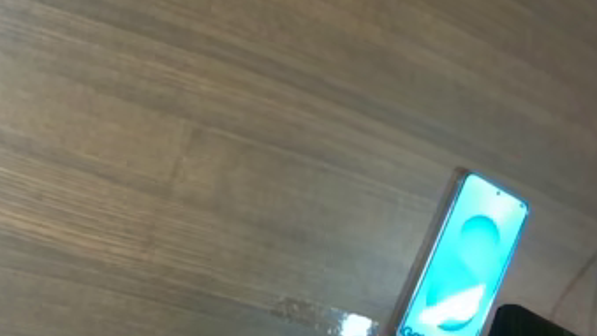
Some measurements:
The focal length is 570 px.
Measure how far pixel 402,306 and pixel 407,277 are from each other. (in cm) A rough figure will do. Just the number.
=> 2
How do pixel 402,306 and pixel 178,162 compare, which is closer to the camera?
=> pixel 178,162
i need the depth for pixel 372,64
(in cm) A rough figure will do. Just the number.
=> 43
